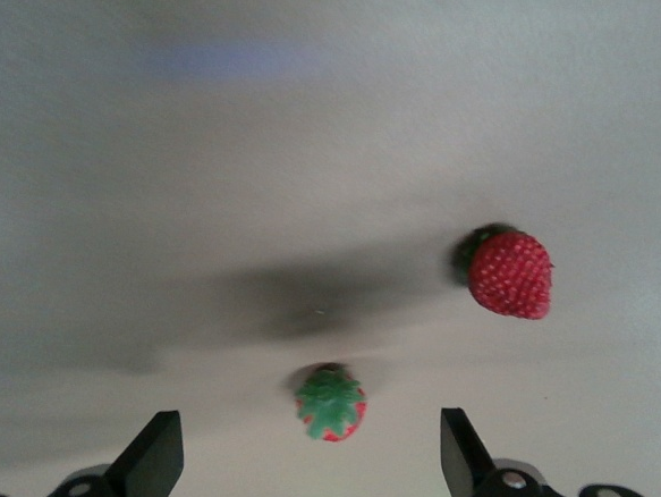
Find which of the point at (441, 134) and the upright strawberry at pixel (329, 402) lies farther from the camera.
the upright strawberry at pixel (329, 402)
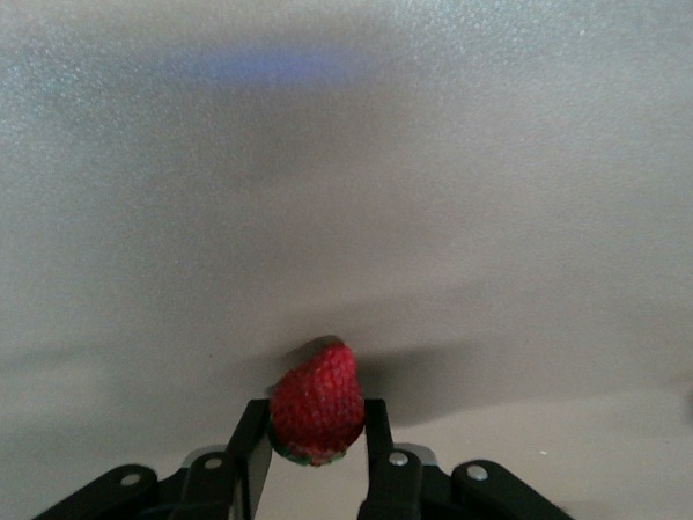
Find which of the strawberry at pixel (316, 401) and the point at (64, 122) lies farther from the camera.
the strawberry at pixel (316, 401)
